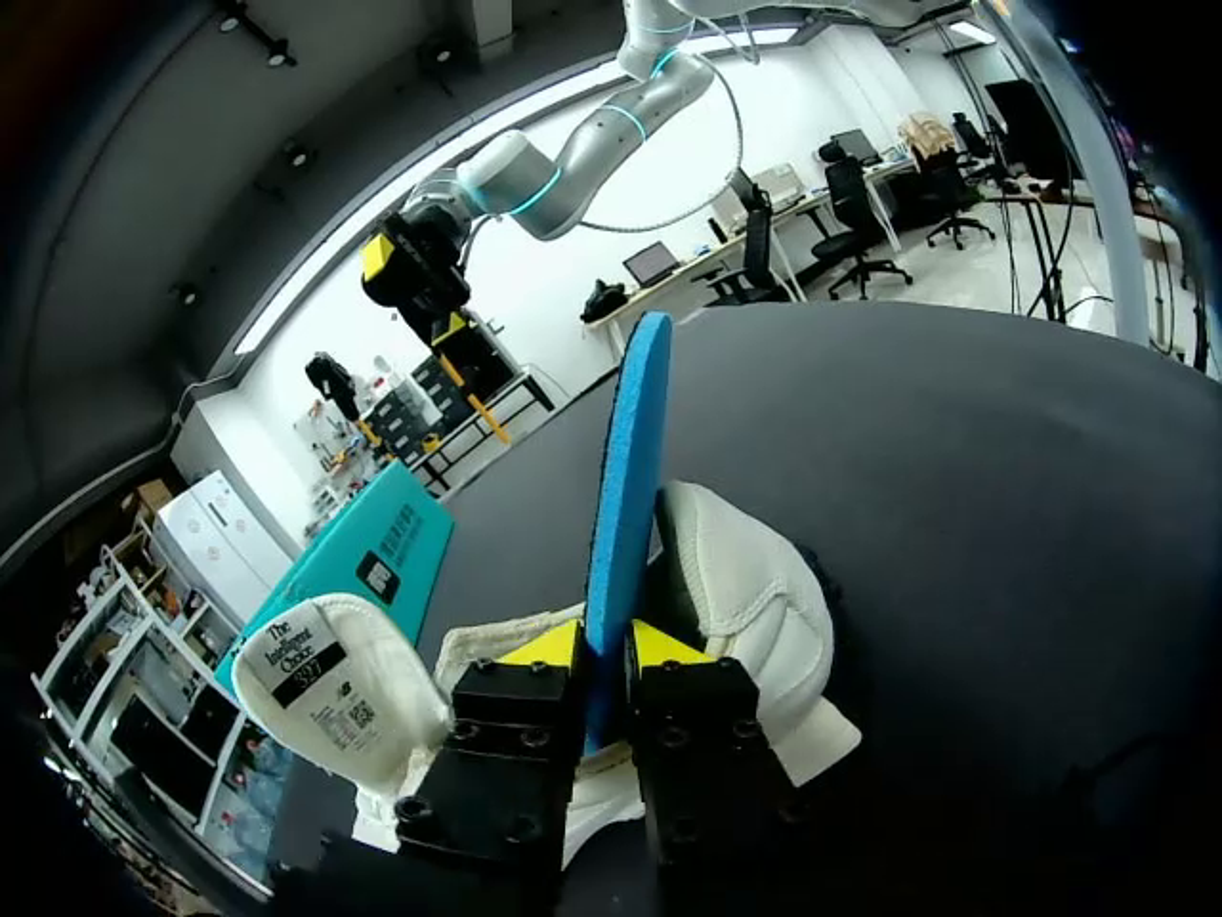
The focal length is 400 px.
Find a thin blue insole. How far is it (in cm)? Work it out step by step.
Pixel: (629, 449)
Opposite edges: (595, 531), (650, 538)
Span in the image = √((650 - 595)² + (538 - 531)²) = 55 px
Physical span ≈ 1.5 cm
Depth = focal length × physical span / span in the image = 400 × 1.5 / 55 = 10.9 cm
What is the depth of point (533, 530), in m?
0.462
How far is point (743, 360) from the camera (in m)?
0.497
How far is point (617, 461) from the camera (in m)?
0.107
